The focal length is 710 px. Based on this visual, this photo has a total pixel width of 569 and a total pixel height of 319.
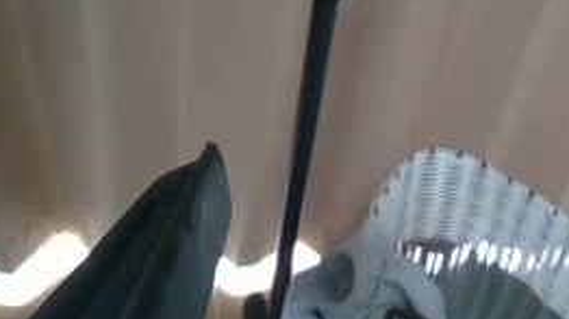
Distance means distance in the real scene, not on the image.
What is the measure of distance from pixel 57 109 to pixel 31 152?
0.276ft

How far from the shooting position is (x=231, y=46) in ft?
3.093

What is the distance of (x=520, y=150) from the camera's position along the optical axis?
1.138 m

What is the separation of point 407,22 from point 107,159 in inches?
17.90

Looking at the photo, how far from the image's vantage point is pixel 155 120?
3.325 ft

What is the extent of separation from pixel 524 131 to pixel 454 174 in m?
0.309

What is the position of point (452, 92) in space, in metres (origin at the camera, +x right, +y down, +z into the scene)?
(0.252, -0.101, 1.041)

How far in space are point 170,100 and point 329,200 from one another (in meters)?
0.321

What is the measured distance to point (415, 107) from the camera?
3.464 ft

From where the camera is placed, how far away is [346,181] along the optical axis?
115.1cm

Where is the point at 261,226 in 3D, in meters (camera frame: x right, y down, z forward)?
(-0.032, 0.112, 1.202)

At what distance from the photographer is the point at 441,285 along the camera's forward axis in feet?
3.174

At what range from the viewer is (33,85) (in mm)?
950

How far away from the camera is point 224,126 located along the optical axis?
1.037 meters

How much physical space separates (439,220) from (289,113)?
269mm

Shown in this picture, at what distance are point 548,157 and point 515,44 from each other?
0.257 meters

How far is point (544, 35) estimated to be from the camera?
97.9 cm

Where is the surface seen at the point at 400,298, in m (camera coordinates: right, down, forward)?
(0.108, 0.129, 0.646)
